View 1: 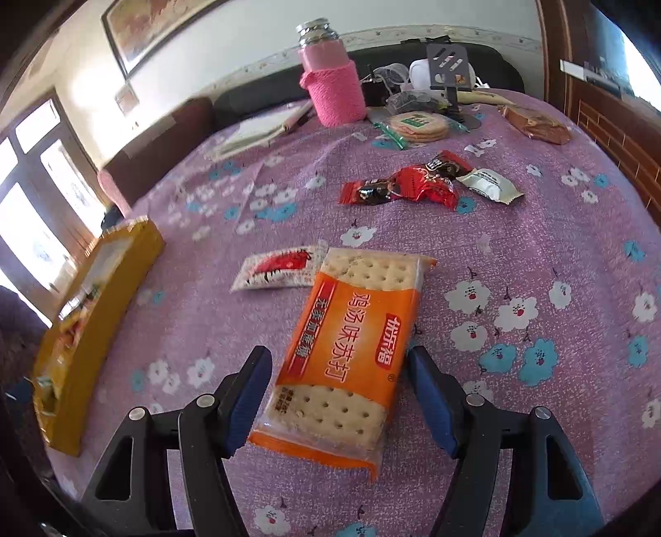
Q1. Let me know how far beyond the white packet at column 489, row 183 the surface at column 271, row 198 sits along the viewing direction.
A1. The gap is 0.088 meters.

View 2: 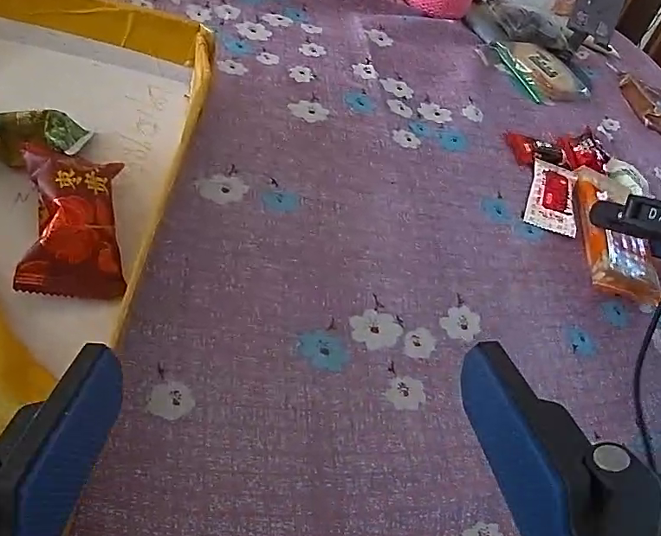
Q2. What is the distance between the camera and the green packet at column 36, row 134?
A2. 0.221 meters or so.

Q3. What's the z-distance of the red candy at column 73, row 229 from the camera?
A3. 0.199 meters, roughly.

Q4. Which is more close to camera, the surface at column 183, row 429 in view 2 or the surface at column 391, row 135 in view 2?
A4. The surface at column 183, row 429 in view 2 sits closer.

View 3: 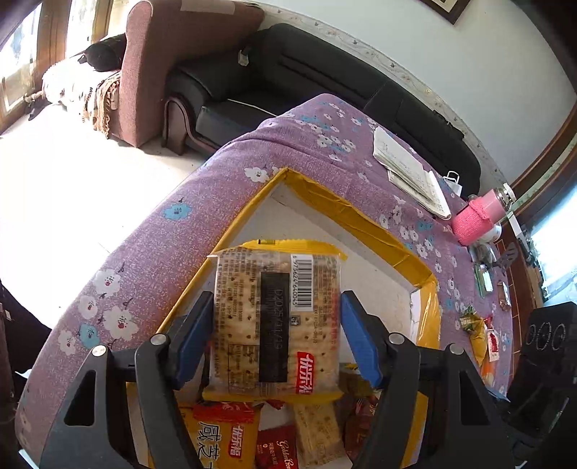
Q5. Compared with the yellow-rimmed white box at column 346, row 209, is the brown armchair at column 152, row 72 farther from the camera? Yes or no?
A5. Yes.

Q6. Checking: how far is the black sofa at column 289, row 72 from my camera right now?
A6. That's 1.097 meters.

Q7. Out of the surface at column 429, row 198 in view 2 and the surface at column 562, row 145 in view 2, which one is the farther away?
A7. the surface at column 562, row 145 in view 2

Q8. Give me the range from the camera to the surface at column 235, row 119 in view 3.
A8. Around 0.900 meters.

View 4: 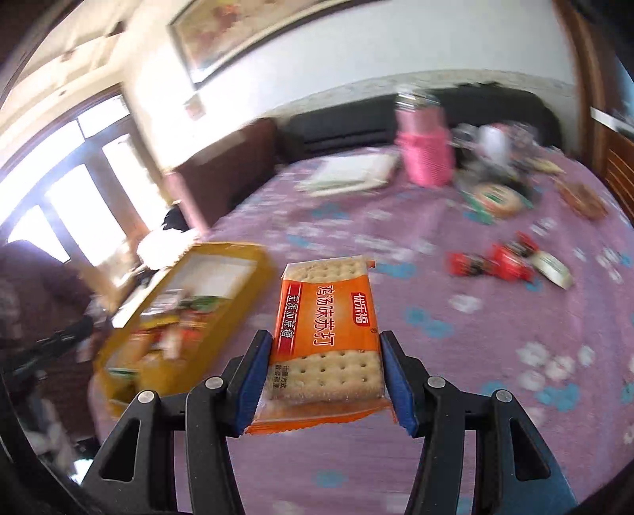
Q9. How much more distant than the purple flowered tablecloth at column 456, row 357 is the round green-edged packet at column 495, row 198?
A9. By about 0.109 meters.

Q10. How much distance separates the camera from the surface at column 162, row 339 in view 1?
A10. I'd estimate 0.180 meters.

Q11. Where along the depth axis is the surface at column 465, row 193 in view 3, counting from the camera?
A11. 1.183 meters from the camera.

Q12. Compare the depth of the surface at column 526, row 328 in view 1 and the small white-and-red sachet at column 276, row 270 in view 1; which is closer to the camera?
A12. The surface at column 526, row 328 in view 1 is closer.

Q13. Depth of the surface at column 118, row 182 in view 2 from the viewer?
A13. Around 0.258 meters.

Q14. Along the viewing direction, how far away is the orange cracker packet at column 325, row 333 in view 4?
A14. That's 0.115 meters.

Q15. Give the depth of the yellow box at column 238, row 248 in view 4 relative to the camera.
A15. I'd say 0.375 meters.

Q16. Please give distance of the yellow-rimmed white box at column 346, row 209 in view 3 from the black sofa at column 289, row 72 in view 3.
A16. The distance is about 1.320 meters.

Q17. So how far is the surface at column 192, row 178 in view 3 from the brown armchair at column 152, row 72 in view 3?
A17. Best guess: 1.051 meters.

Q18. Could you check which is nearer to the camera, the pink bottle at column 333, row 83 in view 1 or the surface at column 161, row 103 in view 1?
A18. The pink bottle at column 333, row 83 in view 1 is closer.

